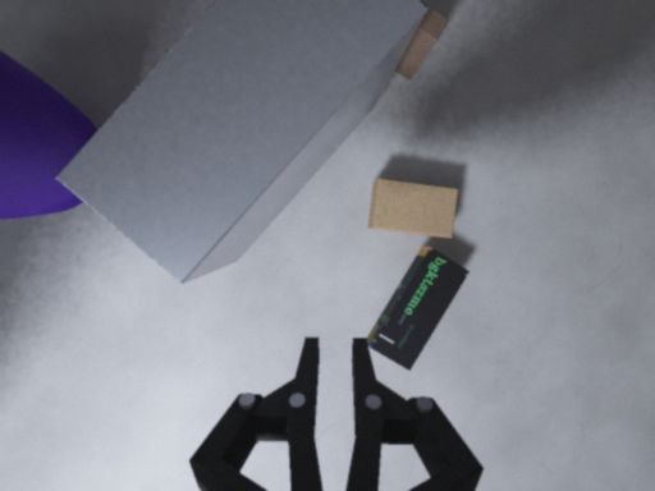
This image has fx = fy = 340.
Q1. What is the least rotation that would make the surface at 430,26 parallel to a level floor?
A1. 1 deg

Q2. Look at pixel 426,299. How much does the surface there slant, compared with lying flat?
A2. 0 deg

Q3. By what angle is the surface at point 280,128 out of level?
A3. 0 deg

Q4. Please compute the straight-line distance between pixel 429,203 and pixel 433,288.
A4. 6 cm

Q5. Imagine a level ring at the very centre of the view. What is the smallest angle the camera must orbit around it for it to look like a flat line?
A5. 86 deg

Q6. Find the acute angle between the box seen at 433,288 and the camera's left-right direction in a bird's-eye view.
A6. 59 deg

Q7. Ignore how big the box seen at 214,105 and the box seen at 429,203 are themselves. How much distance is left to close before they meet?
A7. 3 cm

